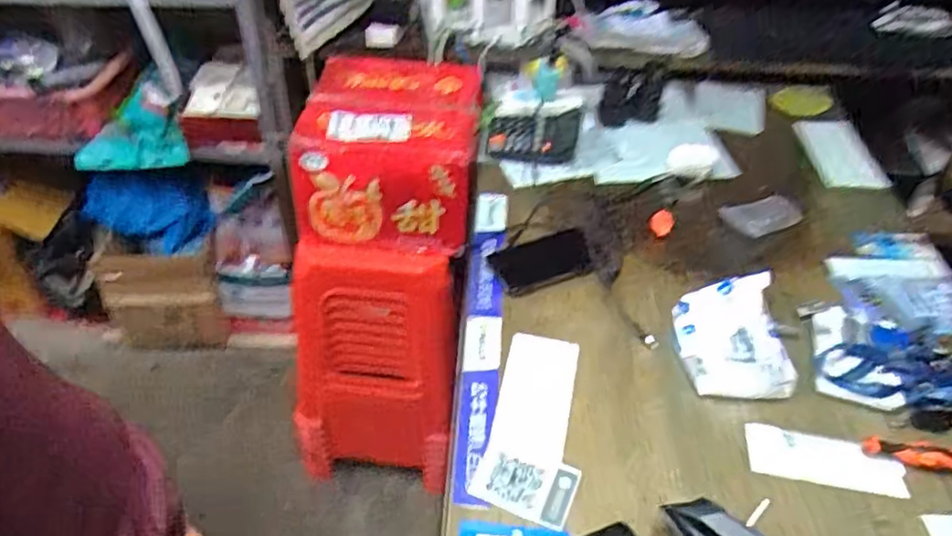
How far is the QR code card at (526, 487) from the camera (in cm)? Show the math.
Edge pixels: (476, 469), (573, 502)
Real size ~ 9.7 cm
Size in the image = sqrt((573 - 476)**2 + (502 - 469)**2) = 102 px
Focal length ~ 650 px
Distance from the camera = focal length * real size / size in the image = 650 * 9.7 / 102 = 61.8 cm
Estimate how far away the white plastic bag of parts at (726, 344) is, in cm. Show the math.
Edge pixels: (728, 278), (760, 400)
Real size ~ 13.5 cm
Size in the image = sqrt((760 - 728)**2 + (400 - 278)**2) = 126 px
Distance from the camera = focal length * real size / size in the image = 650 * 13.5 / 126 = 69.6 cm
